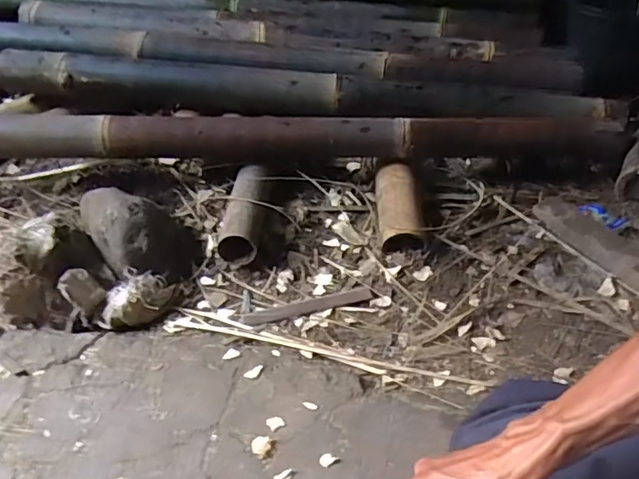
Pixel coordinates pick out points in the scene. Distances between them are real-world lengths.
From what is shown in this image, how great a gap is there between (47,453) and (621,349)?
0.63 m

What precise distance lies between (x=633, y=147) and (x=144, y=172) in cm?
88.2

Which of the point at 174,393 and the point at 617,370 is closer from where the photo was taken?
the point at 617,370

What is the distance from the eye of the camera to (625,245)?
2.842ft

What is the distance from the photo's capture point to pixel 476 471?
372 millimetres

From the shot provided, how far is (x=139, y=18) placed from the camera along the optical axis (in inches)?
45.25

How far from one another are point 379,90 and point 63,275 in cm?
62.1

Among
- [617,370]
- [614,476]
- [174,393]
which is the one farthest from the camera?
[174,393]

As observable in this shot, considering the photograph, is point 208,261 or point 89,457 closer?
point 89,457

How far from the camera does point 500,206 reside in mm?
975

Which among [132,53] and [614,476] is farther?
[132,53]

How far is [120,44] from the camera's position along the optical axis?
1065mm

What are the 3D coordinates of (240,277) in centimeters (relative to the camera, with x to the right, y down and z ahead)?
(-12.5, 6.0, 85.0)

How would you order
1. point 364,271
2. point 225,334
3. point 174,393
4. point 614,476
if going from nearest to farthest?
point 614,476
point 174,393
point 225,334
point 364,271

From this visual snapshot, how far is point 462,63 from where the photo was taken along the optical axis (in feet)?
3.48

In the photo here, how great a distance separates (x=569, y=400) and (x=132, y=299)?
59.7cm

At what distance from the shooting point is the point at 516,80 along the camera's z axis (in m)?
1.01

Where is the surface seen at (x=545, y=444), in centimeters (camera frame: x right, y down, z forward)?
(15.2, 13.8, 35.1)

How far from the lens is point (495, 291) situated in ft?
2.71

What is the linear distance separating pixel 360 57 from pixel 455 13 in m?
0.30

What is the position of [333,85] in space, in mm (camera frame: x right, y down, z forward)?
(27, -287, 989)

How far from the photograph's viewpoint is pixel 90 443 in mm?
652

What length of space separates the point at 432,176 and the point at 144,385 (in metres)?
0.62
